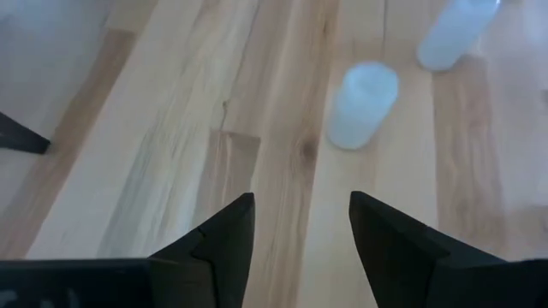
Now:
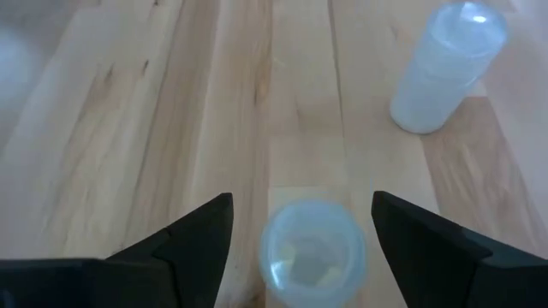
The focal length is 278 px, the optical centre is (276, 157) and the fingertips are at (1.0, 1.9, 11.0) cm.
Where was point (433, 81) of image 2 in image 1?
[450, 30]
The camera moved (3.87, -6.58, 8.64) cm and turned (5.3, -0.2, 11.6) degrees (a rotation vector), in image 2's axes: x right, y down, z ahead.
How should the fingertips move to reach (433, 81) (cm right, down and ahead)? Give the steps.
Same point in image 1: (450, 30)
Lens distortion: small
Corrected for the turn = (450, 30) rotated by (-5.3, 0.2, -11.6) degrees = (419, 29)
Shift in y = 29 − 81 = -52 px
Pixels from centre = 29 − 157 = -128 px
Depth = (focal length × move down − pixels from centre × move ahead) / shift = (278 × (-6.58) − (-128) × 8.64) / (-52) = (-1829.24 − (-1105.92)) / (-52) = -723.32 / (-52) = 13.9 cm
Right of the camera = (x − centre x) × depth / focal length = (433 − 276) × 13.9 / 278 = 7.9 cm
Down from the camera = (y − centre y) × depth / focal length = (81 − 157) × 13.9 / 278 = -3.8 cm
Offset = (right, down, depth) − fingertips = (7.9, -3.8, 13.9) − (1.0, 1.9, 11.0) = (6.9, -5.7, 2.9) cm
Would the fingertips close on that exact spot? no
